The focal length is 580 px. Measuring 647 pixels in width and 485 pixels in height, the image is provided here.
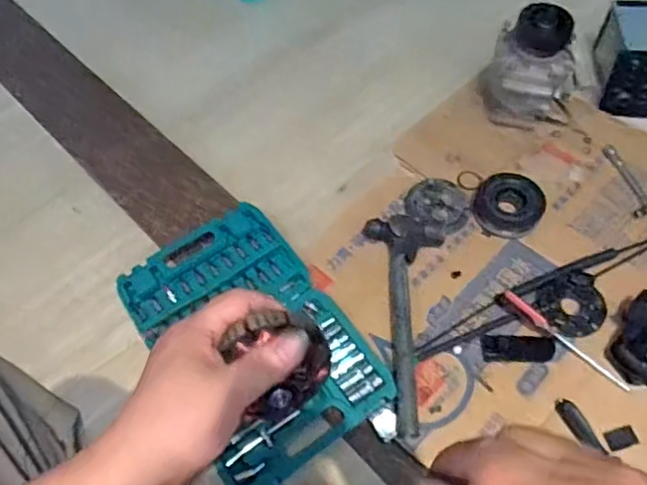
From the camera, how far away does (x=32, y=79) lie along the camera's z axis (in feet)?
4.20

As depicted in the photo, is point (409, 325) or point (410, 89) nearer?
point (409, 325)

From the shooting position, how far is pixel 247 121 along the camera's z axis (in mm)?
1158

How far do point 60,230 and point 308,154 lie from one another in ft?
1.47

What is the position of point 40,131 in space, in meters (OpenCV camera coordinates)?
(-0.560, -0.219, 1.142)

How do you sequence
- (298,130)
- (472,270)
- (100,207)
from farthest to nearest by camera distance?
(298,130)
(100,207)
(472,270)

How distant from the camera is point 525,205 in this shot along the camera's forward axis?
93.8cm

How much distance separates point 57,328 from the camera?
0.86m

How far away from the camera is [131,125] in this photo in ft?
3.79

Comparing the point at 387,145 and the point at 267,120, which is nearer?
the point at 387,145

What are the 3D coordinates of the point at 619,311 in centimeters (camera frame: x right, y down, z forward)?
(41.9, 9.8, 83.3)

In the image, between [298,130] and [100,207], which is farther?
[298,130]

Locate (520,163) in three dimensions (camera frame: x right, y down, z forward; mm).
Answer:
(333, -134, 995)

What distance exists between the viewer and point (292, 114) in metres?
1.16

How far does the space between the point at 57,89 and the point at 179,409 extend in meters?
1.16

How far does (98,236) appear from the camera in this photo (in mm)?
973

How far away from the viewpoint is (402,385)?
77.3 cm

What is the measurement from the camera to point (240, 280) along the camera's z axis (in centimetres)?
88.7

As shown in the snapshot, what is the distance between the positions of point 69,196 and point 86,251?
135mm

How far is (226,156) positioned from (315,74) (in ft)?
1.12

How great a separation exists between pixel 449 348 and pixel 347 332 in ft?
0.48

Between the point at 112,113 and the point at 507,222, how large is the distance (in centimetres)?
79.8

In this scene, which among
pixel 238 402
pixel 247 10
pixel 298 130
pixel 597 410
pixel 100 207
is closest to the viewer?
pixel 238 402
